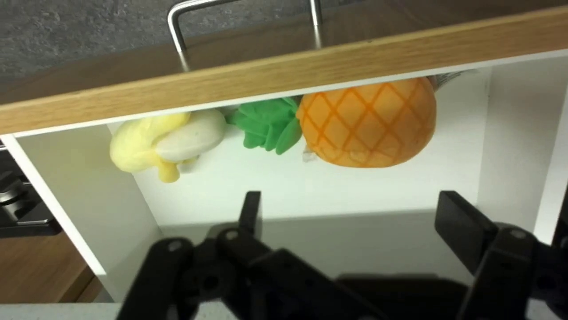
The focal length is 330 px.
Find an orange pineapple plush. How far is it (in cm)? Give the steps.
Location: (367, 123)
Edge pixels: (304, 136), (435, 117)
Size in the image = √((435 − 304)² + (136 − 117)²) = 132 px
Real size ≈ 9.2 cm
Distance from the camera = focal length × real size ÷ size in the image = 330 × 9.2 ÷ 132 = 23.0 cm
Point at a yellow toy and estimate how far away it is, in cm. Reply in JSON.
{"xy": [160, 141], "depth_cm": 28.1}
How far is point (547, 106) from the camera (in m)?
0.198
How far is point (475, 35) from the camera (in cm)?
14.2
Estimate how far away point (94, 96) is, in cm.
18.6
